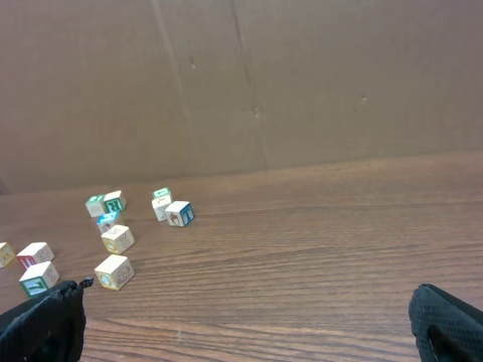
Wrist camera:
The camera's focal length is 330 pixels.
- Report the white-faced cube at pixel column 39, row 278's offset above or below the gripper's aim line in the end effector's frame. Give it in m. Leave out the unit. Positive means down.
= 0.220
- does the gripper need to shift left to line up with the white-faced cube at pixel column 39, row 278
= Yes.
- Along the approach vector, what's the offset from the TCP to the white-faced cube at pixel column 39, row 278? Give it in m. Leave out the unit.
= 0.256
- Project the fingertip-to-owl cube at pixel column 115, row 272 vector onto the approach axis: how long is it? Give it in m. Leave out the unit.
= 0.244
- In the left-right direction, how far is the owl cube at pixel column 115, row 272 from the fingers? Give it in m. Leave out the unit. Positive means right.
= -0.174
